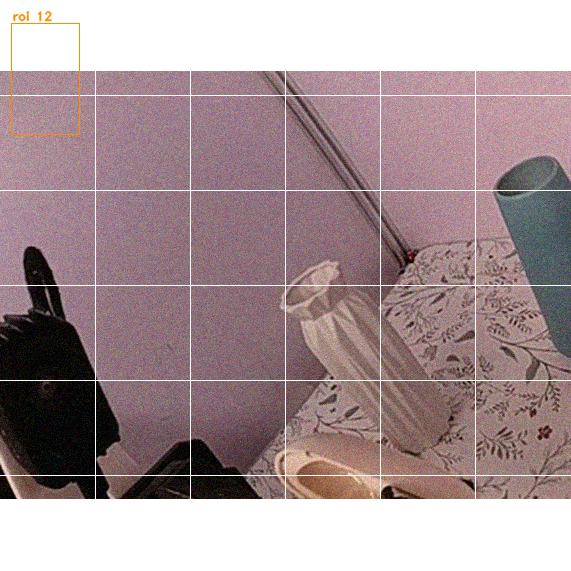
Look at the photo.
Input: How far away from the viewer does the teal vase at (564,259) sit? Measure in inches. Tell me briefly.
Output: Around 15.4 inches.
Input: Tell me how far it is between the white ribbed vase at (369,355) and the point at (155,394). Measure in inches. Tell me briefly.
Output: They're about 14.9 inches apart.
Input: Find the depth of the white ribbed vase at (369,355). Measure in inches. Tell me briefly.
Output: About 18.0 inches from the camera.
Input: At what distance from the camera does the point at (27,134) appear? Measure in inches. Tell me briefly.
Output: Depth: 23.4 inches.
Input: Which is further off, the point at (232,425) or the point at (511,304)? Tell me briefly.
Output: I think the point at (232,425).
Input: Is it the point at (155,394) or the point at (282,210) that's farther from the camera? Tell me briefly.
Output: The point at (282,210) is further away.
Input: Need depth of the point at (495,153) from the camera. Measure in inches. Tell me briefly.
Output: 24.5 inches, roughly.
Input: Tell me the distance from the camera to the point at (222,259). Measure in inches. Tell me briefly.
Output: Its depth is about 29.7 inches.
